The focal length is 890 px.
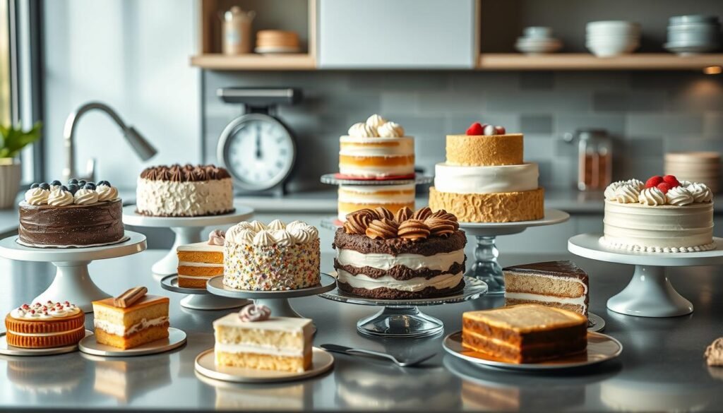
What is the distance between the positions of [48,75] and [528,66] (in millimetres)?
2344

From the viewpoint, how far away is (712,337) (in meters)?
1.71

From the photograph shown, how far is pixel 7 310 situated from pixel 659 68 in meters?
3.04

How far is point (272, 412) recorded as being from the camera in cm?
128

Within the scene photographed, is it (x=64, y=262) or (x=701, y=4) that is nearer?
(x=64, y=262)

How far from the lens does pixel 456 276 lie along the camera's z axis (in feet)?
5.74

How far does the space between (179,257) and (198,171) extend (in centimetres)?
63

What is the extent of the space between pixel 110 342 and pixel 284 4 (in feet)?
9.68

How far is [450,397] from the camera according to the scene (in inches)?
53.0

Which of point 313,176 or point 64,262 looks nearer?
point 64,262

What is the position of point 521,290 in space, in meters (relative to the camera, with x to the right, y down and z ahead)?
(0.34, 0.18, 1.89)

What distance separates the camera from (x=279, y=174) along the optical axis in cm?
412

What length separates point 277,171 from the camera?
4.14 m

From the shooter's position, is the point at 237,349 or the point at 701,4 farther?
the point at 701,4

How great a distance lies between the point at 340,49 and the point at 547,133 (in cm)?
111

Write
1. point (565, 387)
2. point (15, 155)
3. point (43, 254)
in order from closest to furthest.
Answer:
point (565, 387)
point (43, 254)
point (15, 155)

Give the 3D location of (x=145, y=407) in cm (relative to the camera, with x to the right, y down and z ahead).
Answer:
(-31, 29, 130)

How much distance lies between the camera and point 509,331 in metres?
1.47

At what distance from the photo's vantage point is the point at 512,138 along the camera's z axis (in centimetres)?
229

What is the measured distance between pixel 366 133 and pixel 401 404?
1.30 metres

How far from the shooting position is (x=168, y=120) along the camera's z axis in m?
4.39

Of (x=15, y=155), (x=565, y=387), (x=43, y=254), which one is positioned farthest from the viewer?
(x=15, y=155)

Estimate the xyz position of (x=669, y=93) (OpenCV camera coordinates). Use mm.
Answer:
(1474, -540, 4281)
